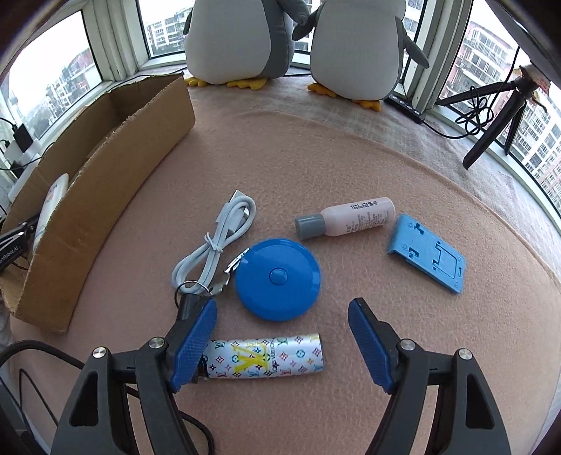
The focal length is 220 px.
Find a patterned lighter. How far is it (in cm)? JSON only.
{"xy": [293, 356], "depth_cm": 10.5}
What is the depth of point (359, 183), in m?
0.170
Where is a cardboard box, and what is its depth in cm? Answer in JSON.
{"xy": [117, 141], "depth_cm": 11.2}
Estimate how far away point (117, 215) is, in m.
0.145
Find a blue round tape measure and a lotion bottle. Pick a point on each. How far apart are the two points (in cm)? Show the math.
Blue round tape measure: at (277, 275), depth ≈ 12.2 cm
Lotion bottle: at (345, 218), depth ≈ 13.5 cm
Difference across the image ≈ 5.5 cm
Depth difference = 13.5 - 12.2 = 1.3 cm
Distance = sqrt(difference across the image^2 + depth difference^2) = sqrt(5.5^2 + 1.3^2) = 5.7 cm
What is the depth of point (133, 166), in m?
0.141
